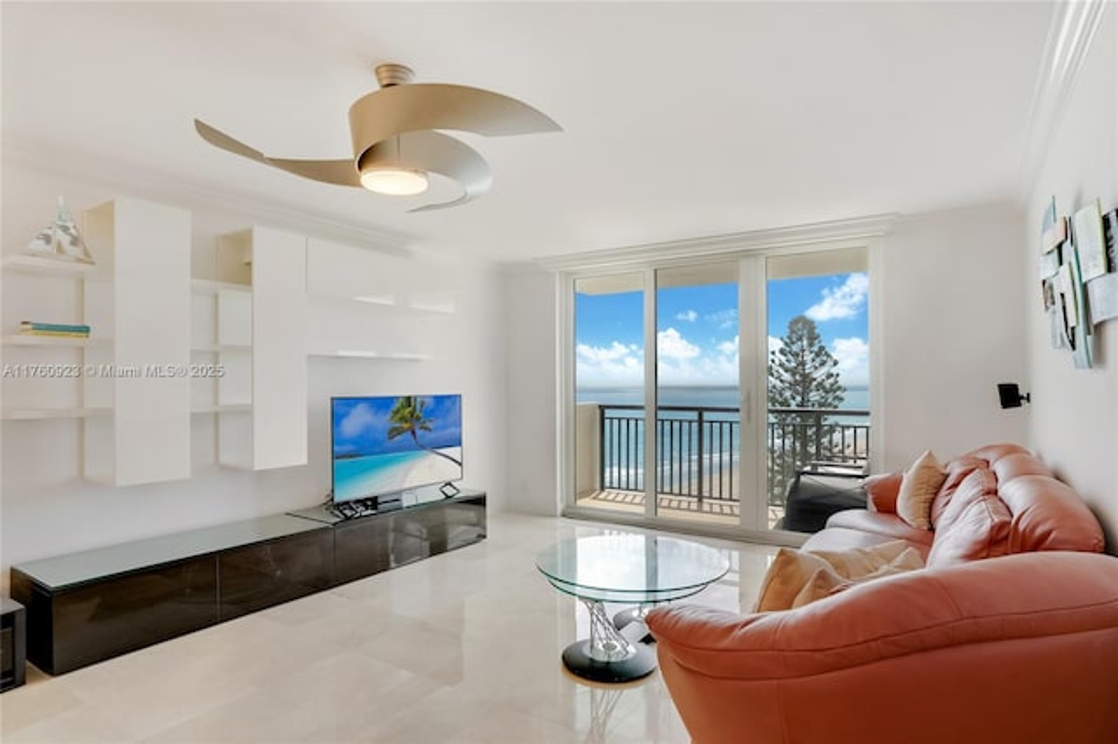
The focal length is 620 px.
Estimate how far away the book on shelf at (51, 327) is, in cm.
300.4
